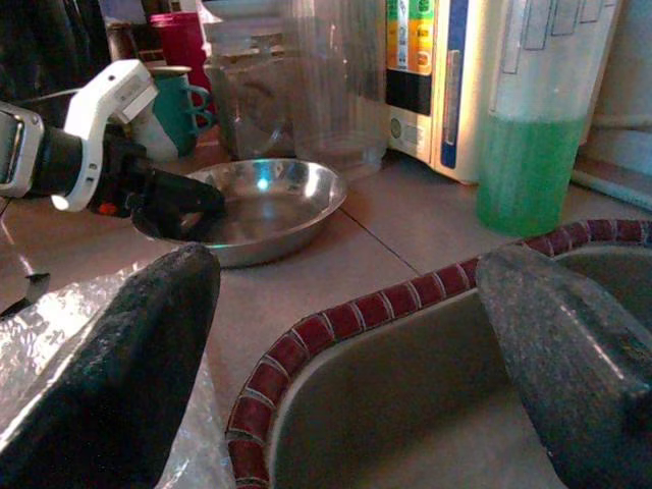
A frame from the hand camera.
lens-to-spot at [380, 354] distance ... 25.0 cm
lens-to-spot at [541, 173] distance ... 27.5 cm
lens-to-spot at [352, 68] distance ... 37.3 cm
